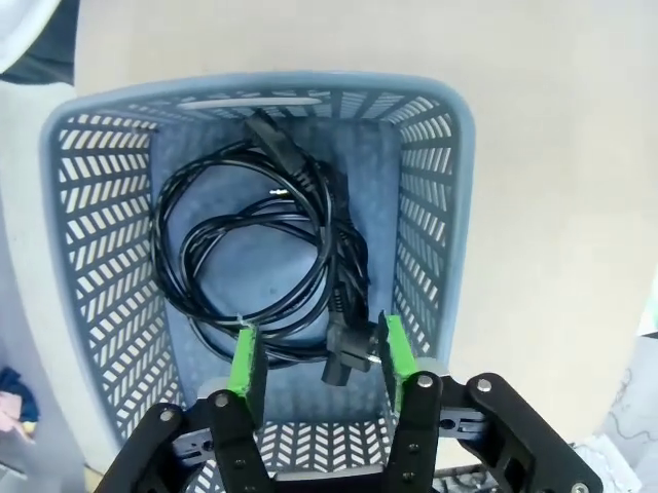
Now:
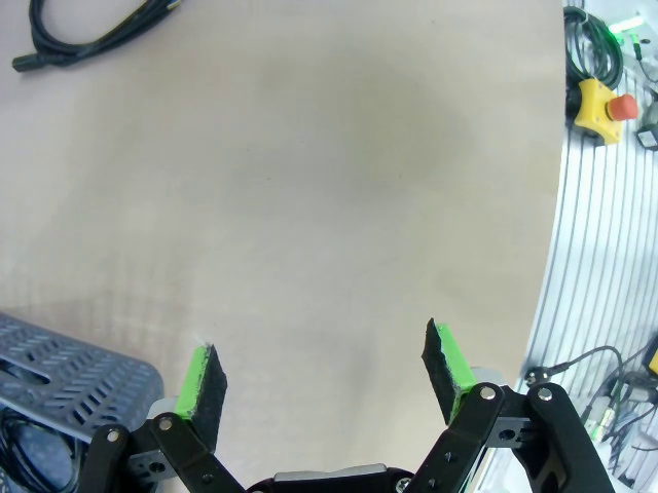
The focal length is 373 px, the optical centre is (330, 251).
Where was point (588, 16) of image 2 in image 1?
out of view
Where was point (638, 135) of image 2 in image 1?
out of view
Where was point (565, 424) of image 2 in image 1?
on the gripper
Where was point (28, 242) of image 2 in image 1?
[220, 33]
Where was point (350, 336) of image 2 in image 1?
[555, 76]
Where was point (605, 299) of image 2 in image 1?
out of view
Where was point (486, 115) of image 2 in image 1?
out of view
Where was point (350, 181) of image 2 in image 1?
out of view
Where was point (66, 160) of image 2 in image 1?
out of view
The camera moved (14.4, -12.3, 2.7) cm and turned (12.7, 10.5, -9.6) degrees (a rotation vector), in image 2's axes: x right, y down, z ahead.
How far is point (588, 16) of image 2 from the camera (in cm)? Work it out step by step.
Match in image 1: out of view, so can't triangulate
Depth: about 41.2 cm
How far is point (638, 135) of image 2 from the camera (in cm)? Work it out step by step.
Match in image 1: out of view, so can't triangulate
Depth: about 46.9 cm
